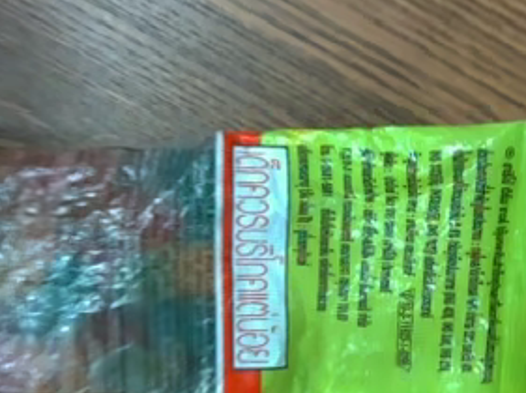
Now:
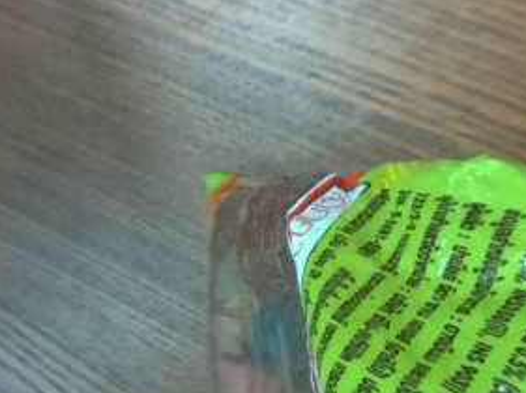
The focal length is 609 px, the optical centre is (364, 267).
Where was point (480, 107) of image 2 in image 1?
[491, 105]
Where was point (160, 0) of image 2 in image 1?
out of view
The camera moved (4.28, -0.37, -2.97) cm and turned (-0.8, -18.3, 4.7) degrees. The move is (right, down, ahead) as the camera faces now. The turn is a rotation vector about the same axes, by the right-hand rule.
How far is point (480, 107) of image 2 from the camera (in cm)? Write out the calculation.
In image 1: (491, 105)
Lens distortion: small
Corrected for the turn = (491, 105) rotated by (0.8, 18.3, -4.7) degrees = (701, 55)
Parallax in x = 701 − 480 = 221 px
Pixels from centre = 701 − 364 = 337 px
Depth = (focal length × move right − pixels from centre × move ahead) / parallax = (609 × 4.28 − 337 × (-2.97)) / 221 = (2606.52 − (-1000.89)) / 221 = 3607.41 / 221 = 16.3 cm
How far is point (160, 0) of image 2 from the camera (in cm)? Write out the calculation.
In image 1: out of view, so can't triangulate
Depth ≈ 19.0 cm
